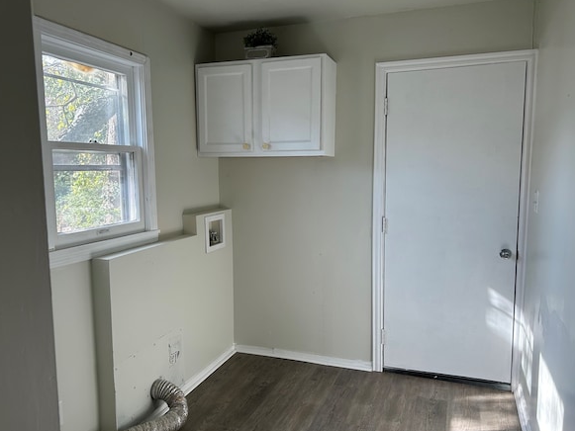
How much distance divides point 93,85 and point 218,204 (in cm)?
140

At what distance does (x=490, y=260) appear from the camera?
120 inches

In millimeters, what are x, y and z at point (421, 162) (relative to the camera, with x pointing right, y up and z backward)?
(883, 349, -3127)

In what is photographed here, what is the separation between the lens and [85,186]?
7.97 ft

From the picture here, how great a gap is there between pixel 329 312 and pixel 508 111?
181cm

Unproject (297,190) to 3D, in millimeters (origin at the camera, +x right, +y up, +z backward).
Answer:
(72, 185, -3451)

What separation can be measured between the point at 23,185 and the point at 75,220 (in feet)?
6.25

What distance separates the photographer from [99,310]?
94.7 inches

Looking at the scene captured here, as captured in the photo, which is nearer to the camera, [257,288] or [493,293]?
[493,293]

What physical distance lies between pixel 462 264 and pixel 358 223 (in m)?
0.74

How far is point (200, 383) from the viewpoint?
10.5 feet

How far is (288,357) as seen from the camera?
362 cm

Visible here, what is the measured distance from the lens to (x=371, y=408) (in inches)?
113

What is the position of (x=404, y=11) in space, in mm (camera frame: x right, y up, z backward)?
(757, 1326, -3087)

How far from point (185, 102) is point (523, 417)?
111 inches

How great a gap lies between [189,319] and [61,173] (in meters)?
1.31

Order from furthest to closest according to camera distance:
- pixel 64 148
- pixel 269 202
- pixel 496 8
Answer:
pixel 269 202 > pixel 496 8 > pixel 64 148

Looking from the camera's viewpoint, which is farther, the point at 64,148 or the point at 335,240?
the point at 335,240

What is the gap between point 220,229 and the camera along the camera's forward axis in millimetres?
3509

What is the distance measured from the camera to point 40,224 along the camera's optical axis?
63cm

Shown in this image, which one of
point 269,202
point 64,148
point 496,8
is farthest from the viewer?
point 269,202

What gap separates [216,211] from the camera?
3.45 meters
